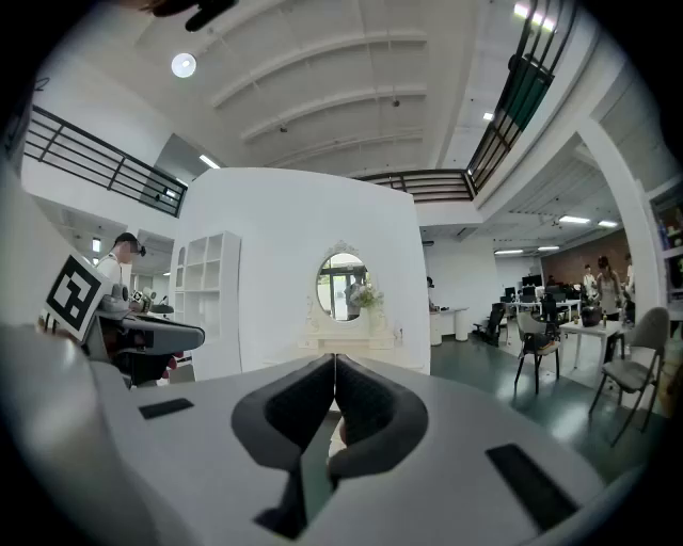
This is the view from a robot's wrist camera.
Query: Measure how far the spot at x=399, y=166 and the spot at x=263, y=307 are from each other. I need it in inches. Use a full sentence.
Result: The distance of the spot at x=399, y=166 from the spot at x=263, y=307 is about 236.8 in.
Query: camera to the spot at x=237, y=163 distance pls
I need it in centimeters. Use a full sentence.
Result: From the viewpoint of this photo, the spot at x=237, y=163 is 395.3 cm away.
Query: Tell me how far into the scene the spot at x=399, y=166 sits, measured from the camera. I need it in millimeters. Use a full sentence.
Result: The camera sees the spot at x=399, y=166 at a depth of 4785 mm.
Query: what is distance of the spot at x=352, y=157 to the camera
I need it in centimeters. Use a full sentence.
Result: Relative to the camera, the spot at x=352, y=157 sits at a depth of 454.5 cm.
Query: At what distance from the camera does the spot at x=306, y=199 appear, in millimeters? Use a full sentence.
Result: In this image, the depth of the spot at x=306, y=199 is roughly 1499 mm.
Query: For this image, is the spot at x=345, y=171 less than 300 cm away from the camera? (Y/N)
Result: N
